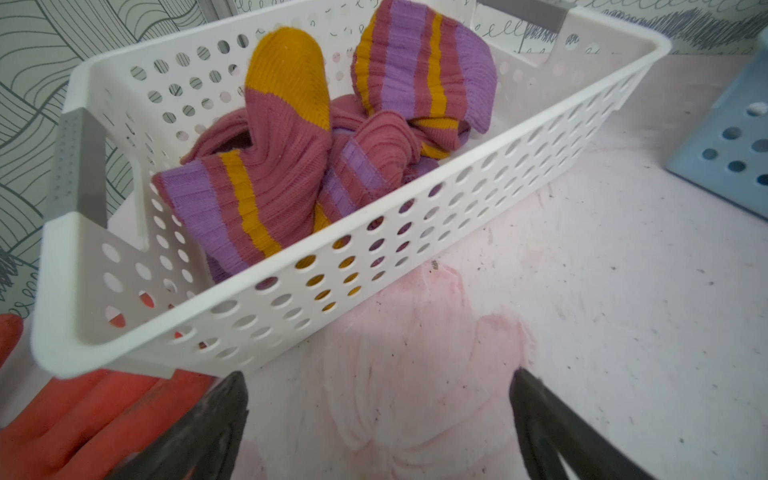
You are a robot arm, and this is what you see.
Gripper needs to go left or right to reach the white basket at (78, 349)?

left

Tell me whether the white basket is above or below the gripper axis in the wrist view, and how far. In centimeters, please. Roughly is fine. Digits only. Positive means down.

-3

